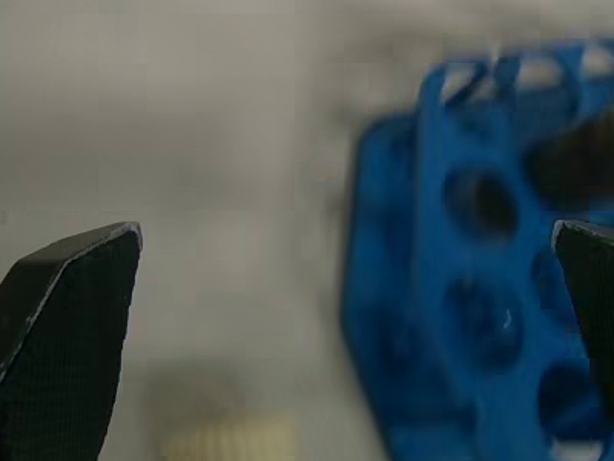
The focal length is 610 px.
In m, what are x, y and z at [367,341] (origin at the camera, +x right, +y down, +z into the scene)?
(0.020, 0.036, 0.202)

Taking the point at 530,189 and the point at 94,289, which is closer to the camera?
the point at 94,289

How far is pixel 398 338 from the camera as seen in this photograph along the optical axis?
20.5 cm

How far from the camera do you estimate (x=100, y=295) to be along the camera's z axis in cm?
8.5

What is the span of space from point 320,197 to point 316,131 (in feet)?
0.089

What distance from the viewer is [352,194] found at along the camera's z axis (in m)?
0.227

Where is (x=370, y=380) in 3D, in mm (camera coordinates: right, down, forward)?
(20, 48, 199)

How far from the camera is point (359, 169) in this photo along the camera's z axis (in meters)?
0.227

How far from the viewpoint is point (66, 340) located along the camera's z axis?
73mm

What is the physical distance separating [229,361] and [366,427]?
0.050m

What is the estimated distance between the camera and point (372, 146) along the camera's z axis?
0.228 metres

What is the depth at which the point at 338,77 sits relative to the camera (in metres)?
0.242

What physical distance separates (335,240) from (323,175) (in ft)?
0.082

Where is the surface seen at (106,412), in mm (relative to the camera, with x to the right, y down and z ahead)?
(-28, 25, 86)

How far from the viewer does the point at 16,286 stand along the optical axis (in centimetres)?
7.1

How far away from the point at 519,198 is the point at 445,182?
2.6 cm

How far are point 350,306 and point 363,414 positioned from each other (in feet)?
0.113

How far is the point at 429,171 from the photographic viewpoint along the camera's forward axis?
0.621 ft

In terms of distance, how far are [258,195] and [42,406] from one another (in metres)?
0.147
